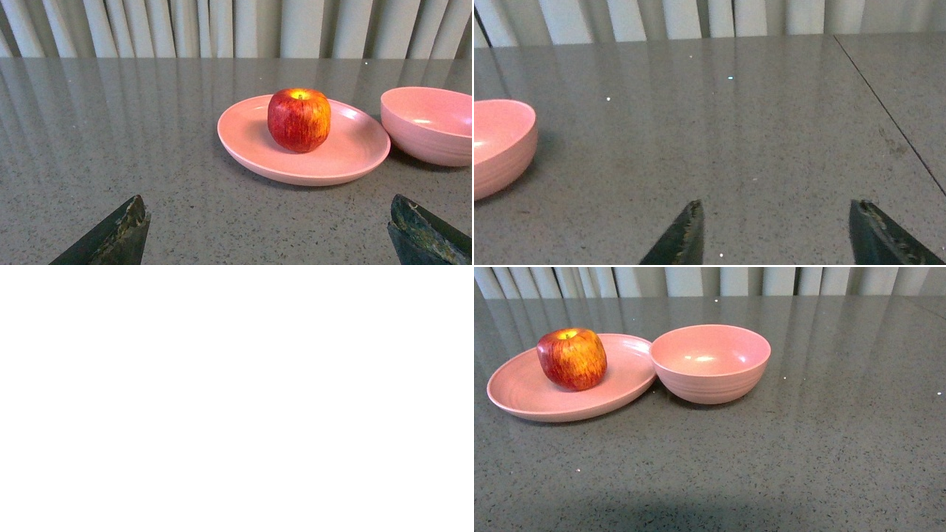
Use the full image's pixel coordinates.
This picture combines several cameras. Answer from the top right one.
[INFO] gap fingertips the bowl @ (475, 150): 0.410 m
